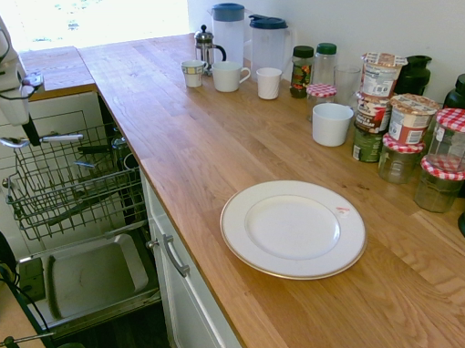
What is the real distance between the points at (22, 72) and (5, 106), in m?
0.10
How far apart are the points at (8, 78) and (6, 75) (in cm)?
1.3
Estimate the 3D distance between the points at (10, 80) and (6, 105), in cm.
5.5
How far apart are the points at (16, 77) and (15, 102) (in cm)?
5.7
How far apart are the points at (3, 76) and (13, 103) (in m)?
0.07
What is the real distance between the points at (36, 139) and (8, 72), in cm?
18.9
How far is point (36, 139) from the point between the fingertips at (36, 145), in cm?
2.4
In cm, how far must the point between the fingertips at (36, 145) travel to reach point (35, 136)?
3.6
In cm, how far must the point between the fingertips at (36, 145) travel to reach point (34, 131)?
5.0
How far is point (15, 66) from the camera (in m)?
0.78
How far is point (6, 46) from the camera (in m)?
0.72
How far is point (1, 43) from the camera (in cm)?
70.4
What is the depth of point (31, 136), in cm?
88.5
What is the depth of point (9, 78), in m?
0.76
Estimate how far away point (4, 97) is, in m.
0.76
